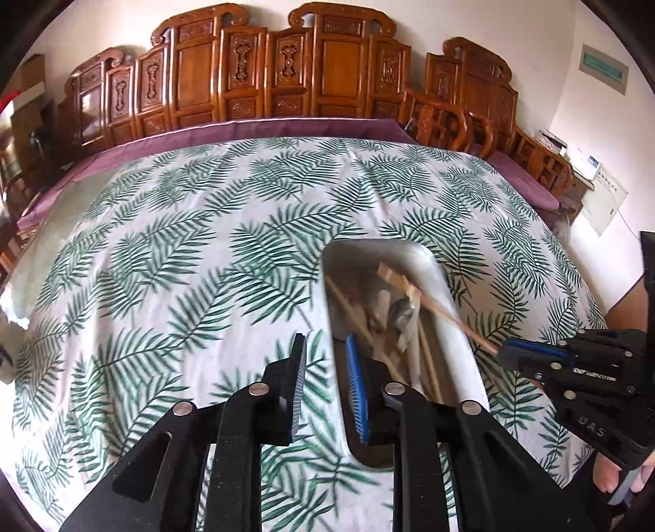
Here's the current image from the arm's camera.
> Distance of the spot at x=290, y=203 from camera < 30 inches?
yes
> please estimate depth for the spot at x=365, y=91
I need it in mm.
It's roughly 961 millimetres from the lens.
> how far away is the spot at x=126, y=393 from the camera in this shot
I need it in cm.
Roughly 17.4 centimetres from the viewpoint.
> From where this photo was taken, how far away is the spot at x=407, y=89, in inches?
Maybe 36.8 inches.
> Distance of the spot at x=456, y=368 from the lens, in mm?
Maybe 202 millimetres.
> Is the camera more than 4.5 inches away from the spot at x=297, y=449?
yes
